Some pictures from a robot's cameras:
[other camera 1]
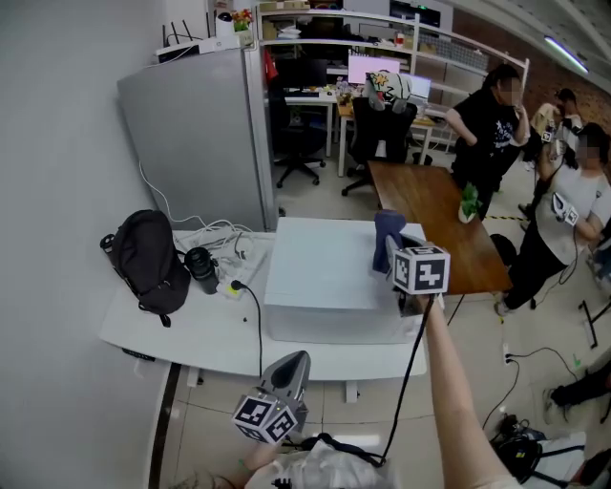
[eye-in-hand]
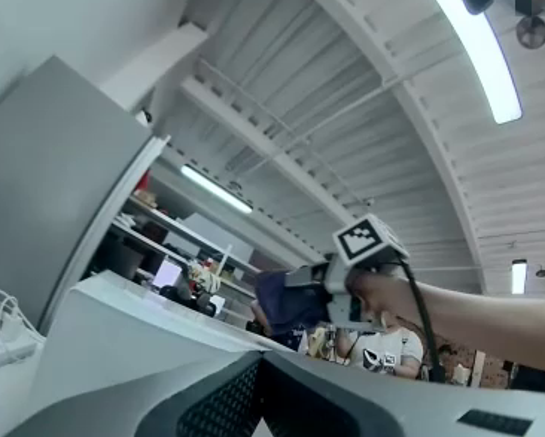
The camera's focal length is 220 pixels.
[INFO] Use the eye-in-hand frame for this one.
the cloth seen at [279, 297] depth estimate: 0.36 metres.
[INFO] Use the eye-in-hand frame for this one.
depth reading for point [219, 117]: 2.27 metres.
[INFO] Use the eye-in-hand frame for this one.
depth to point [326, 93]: 1.85 metres.
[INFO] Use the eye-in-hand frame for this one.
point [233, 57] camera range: 1.82 metres.
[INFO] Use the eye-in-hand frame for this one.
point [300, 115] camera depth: 2.17 metres.
